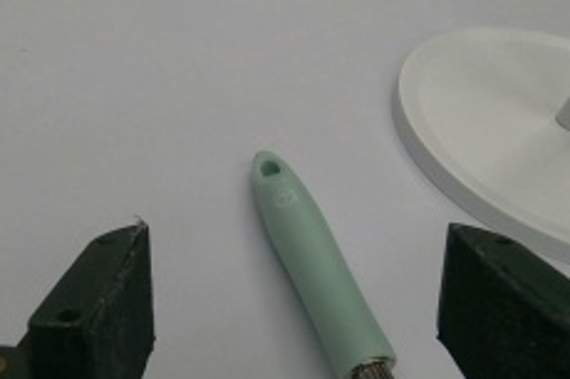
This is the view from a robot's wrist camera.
Teleop here, how wide is the handle @ column 355, row 343 so I can set the jaws? Measure in inches.

0.8 inches

